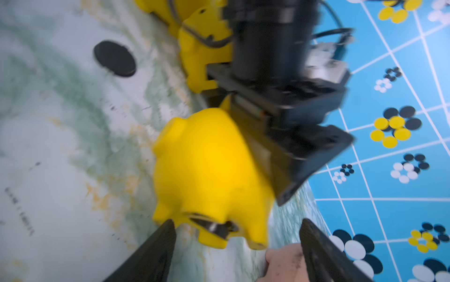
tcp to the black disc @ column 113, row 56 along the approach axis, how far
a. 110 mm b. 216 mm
a

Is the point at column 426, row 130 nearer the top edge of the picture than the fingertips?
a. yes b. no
a

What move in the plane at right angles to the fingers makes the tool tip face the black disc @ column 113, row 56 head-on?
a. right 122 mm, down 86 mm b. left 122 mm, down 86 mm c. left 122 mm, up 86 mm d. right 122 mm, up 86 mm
c

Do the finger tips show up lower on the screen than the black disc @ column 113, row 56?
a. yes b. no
a

